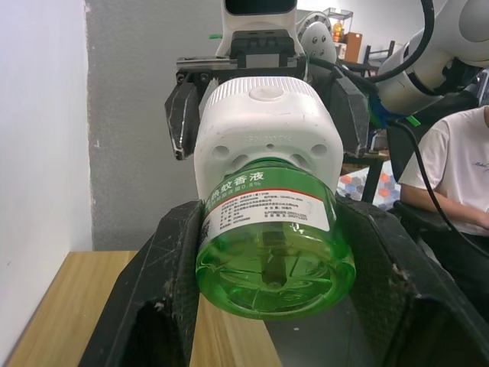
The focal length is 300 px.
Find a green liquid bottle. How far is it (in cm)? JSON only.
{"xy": [276, 259], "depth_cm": 7.5}
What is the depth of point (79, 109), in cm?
51.3
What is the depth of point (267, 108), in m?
0.099
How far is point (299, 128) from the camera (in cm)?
9.5
